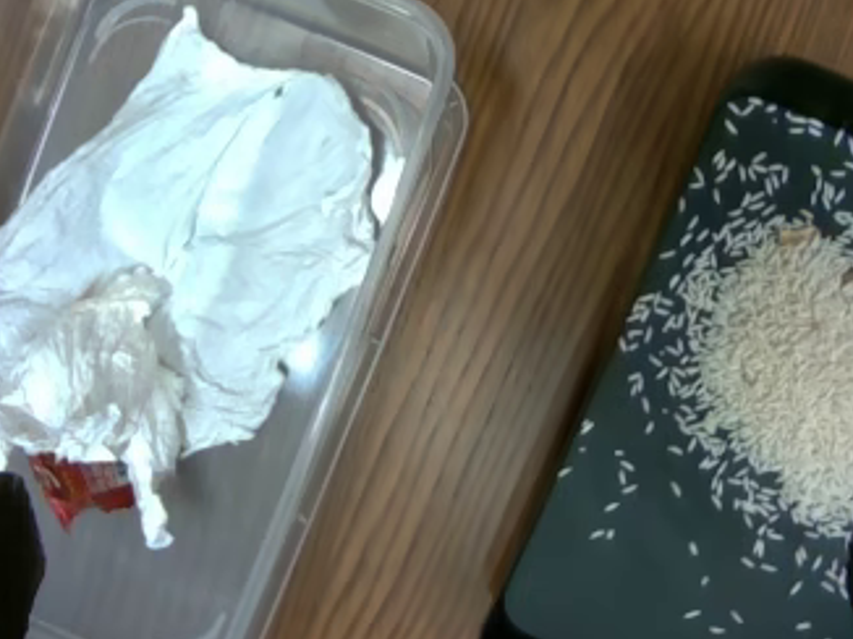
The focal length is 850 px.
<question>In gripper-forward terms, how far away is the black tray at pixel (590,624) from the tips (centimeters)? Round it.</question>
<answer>19 cm</answer>
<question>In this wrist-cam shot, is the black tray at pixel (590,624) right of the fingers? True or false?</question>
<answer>true</answer>
